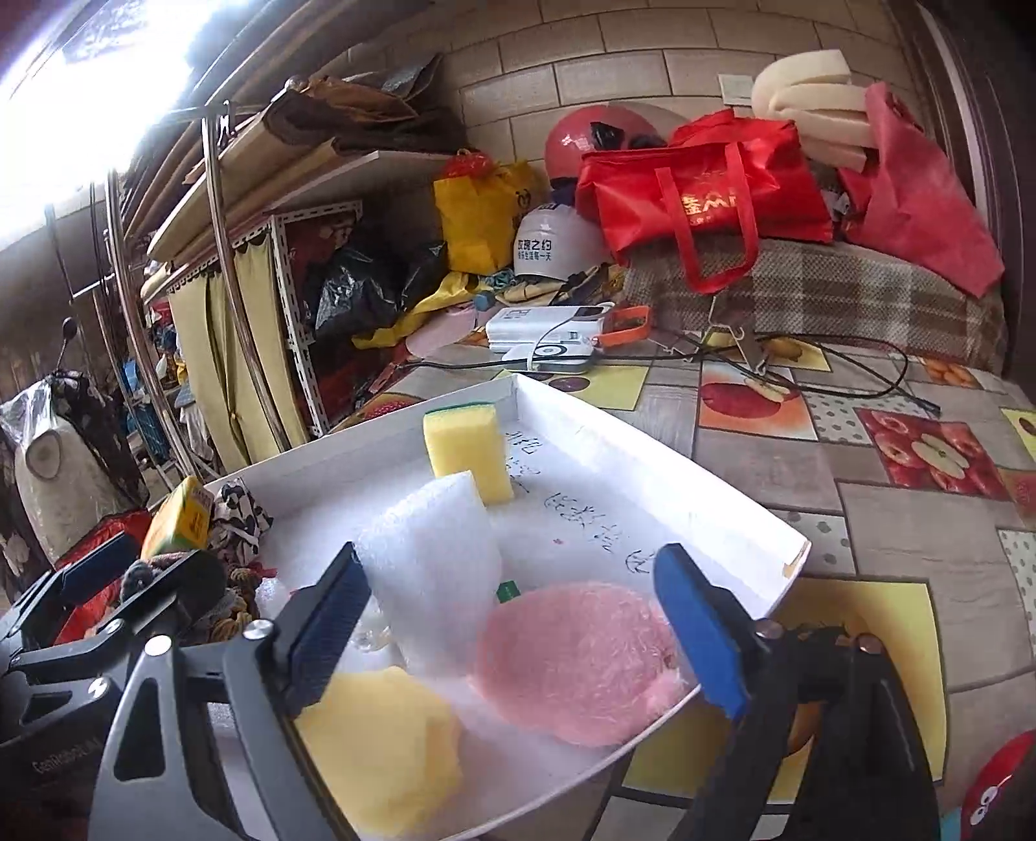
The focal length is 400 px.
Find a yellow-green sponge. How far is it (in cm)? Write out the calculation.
Pixel: (467, 453)
Endpoints: (431, 463), (505, 450)
Size in pixels = √((505 − 431)² + (463 − 450)²) = 75 px
True size ≈ 4.3 cm
Distance = focal length × true size / size in pixels = 400 × 4.3 / 75 = 22.9 cm
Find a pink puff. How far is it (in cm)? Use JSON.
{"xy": [577, 660], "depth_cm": 10.7}
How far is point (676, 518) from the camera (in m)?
0.197
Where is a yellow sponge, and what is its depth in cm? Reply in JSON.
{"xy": [382, 744], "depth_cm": 9.5}
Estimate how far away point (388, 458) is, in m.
0.283
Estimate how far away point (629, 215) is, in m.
0.525
